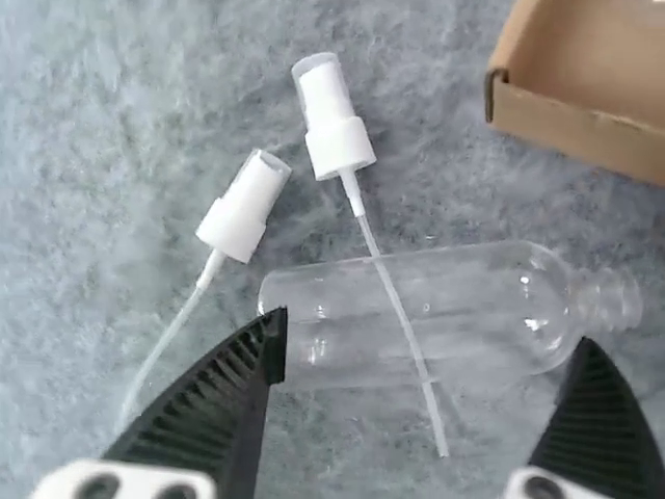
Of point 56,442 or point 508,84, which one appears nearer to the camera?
point 508,84

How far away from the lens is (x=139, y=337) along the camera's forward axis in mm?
210

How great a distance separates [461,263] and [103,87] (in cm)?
18.5

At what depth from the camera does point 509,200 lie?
16.5 cm

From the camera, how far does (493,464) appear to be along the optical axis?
16.5cm

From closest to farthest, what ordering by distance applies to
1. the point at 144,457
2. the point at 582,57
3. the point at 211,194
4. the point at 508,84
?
the point at 144,457 → the point at 508,84 → the point at 582,57 → the point at 211,194

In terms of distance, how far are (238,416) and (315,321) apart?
0.09m

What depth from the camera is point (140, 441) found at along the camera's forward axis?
3.43 inches

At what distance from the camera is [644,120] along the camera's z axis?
0.15 m

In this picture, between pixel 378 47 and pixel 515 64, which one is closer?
pixel 515 64

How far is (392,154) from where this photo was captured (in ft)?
0.58

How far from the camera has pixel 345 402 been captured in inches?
7.08

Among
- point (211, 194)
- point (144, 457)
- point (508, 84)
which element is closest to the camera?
point (144, 457)

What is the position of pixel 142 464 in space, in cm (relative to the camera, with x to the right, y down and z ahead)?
(-3.4, 3.6, 8.0)

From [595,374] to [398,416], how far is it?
9.0 centimetres

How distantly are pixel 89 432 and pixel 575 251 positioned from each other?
22.0 cm

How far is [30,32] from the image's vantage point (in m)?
0.24

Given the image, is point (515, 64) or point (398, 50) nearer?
point (515, 64)

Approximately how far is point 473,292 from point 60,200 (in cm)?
19.7

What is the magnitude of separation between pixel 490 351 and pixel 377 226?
0.200 ft

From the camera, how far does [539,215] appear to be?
0.530 feet

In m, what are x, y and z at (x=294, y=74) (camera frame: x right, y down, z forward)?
(-0.019, -0.071, 0.189)

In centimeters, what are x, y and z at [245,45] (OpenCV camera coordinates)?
(-4.1, -8.7, 20.0)
